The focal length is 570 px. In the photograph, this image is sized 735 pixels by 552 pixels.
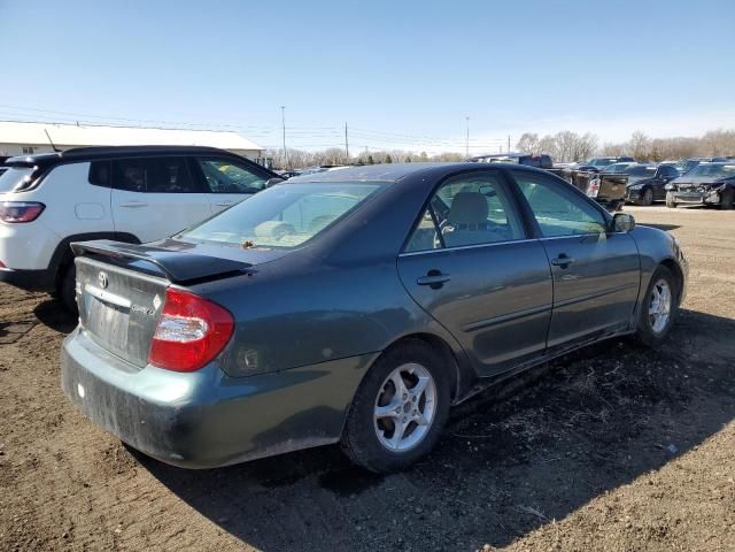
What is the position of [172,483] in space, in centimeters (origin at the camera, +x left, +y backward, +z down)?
(100, -294, 106)

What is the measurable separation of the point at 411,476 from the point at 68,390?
6.08 ft

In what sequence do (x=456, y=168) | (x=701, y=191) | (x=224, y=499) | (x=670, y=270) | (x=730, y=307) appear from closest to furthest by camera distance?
1. (x=224, y=499)
2. (x=456, y=168)
3. (x=670, y=270)
4. (x=730, y=307)
5. (x=701, y=191)

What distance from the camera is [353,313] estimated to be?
2.68 metres

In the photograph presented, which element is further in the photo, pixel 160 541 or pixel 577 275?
pixel 577 275

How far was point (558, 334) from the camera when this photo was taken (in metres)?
3.83

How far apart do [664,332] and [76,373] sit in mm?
4485

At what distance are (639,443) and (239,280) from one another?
244 cm

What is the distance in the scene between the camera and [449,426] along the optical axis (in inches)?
139

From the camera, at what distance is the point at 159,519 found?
2.63m

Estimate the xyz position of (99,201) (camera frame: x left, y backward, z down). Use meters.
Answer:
(2.67, -5.71, -0.74)

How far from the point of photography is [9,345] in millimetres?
5051

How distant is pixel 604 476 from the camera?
2.94 m

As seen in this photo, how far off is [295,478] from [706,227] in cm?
1411

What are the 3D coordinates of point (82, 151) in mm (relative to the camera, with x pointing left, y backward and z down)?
(2879, -5785, -1257)

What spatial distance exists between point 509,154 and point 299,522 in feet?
59.6

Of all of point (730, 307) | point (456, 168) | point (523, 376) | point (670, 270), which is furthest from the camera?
point (730, 307)

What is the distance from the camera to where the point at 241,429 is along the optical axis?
2398 millimetres

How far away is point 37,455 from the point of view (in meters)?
3.19

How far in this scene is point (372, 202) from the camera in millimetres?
3076

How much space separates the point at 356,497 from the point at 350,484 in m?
0.12

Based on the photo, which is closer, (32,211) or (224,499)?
(224,499)
